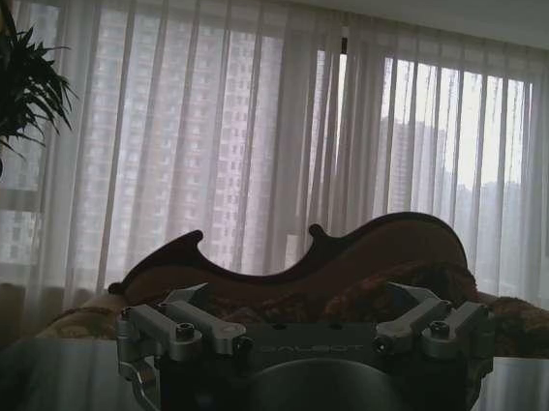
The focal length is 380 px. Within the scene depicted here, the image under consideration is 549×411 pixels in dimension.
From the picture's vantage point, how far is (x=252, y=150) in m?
2.286

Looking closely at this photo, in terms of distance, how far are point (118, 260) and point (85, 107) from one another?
0.882m

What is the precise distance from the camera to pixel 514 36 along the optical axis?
7.409ft

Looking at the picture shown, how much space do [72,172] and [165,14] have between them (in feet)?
3.495

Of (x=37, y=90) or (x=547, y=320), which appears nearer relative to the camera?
(x=547, y=320)

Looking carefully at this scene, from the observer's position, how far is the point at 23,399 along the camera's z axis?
0.344 metres

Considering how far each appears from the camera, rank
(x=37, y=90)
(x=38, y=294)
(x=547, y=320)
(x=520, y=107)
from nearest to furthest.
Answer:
(x=547, y=320), (x=37, y=90), (x=38, y=294), (x=520, y=107)

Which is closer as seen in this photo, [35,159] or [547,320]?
[547,320]

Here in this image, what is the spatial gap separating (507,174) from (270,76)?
1740 mm

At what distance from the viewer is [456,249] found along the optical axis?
1.794 m

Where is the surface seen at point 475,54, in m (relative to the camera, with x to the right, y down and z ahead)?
(1.376, -1.034, 2.560)

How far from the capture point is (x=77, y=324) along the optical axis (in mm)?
1168

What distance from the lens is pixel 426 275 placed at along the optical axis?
5.084ft

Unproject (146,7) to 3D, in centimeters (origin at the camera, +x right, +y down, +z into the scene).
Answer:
(-74.6, -115.9, 220.5)

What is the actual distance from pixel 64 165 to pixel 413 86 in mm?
2199

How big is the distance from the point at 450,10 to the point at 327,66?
29.22 inches

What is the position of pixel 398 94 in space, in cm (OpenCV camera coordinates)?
(81.1, -73.1, 247.5)

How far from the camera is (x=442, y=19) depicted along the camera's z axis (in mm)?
2181

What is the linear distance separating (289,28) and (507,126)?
1.627 metres

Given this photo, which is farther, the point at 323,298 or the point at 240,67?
the point at 240,67

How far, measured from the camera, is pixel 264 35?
2.313m

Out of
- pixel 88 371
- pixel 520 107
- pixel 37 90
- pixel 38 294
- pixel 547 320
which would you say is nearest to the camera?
pixel 88 371

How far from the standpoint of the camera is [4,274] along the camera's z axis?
2.076m
